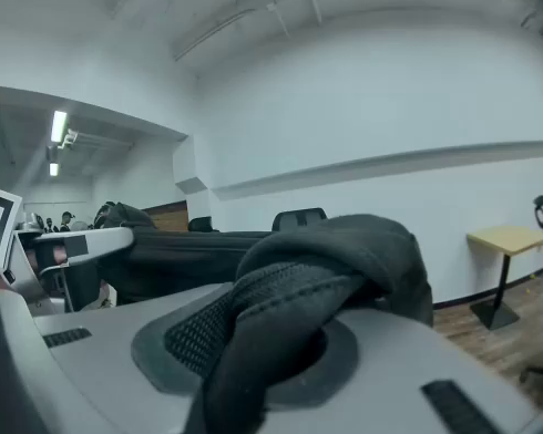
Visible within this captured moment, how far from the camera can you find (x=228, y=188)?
176.5 centimetres

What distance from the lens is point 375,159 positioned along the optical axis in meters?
1.246

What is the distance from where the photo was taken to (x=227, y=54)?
4.678ft

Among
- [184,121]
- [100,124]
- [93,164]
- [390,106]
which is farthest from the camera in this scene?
[93,164]

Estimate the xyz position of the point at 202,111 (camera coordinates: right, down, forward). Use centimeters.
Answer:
(-81.2, -128.7, 168.0)

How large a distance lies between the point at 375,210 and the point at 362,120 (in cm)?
73.8

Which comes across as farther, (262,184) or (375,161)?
(262,184)

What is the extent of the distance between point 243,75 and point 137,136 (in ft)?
8.214

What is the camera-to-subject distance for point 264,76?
1.370 meters

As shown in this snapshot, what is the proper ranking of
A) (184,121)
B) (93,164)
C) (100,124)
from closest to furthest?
(184,121)
(100,124)
(93,164)

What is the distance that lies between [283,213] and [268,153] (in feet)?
2.247

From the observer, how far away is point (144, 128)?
124.2 centimetres

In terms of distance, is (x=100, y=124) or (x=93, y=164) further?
(x=93, y=164)

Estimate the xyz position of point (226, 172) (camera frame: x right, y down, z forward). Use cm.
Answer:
(-45.9, -46.6, 163.9)

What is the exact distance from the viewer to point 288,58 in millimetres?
1256

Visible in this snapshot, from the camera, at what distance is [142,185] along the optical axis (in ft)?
7.907

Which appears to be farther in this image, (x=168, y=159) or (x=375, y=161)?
(x=168, y=159)

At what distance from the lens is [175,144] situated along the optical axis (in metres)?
1.687

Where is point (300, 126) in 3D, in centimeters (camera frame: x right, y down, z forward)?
(26.8, -76.8, 132.2)

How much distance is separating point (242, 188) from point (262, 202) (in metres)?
0.277

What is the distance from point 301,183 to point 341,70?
1.091 m

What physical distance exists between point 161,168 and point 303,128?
2.150 m

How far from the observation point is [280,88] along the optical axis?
1.332 meters
